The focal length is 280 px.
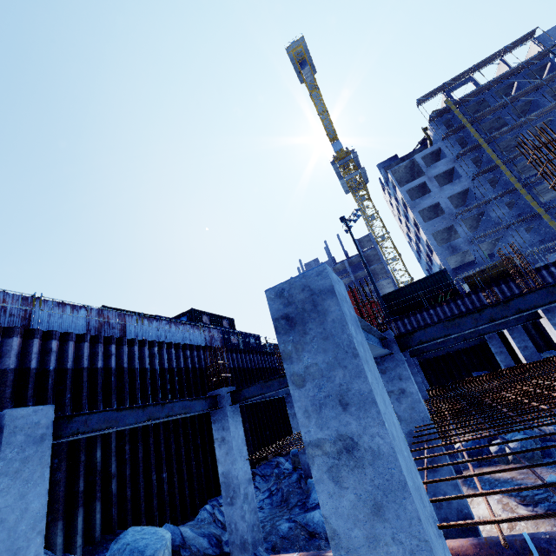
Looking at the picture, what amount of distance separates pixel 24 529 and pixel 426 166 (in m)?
54.1

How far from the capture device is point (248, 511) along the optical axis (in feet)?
23.3

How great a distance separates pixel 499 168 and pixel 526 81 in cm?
1360

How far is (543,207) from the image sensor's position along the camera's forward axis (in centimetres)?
3331

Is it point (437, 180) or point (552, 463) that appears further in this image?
point (437, 180)

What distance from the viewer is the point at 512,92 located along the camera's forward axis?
4109cm

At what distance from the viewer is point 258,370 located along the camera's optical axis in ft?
63.1

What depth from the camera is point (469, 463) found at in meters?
3.00

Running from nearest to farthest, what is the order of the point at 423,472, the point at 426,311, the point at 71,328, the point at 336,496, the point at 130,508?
the point at 336,496 < the point at 423,472 < the point at 130,508 < the point at 71,328 < the point at 426,311

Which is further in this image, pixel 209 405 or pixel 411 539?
pixel 209 405

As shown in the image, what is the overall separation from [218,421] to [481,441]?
962 cm

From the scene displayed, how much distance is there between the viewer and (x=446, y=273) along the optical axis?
22.8m

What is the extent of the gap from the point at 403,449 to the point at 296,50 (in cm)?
5936

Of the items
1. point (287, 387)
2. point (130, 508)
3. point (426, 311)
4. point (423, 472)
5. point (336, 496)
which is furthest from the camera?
point (426, 311)

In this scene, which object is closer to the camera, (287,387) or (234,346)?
(287,387)

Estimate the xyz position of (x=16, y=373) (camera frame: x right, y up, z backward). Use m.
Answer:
(-7.51, -2.75, -7.97)

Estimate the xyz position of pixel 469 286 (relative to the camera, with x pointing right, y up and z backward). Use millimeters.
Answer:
(16021, -690, -23250)

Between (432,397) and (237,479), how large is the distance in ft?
23.8

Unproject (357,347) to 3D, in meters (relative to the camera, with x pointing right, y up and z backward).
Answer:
(0.60, -0.52, -2.08)

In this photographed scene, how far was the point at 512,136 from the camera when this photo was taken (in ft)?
121

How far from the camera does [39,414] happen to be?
4.28 m

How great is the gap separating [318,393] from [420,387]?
32.9 feet

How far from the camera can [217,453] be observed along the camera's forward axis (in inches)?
305
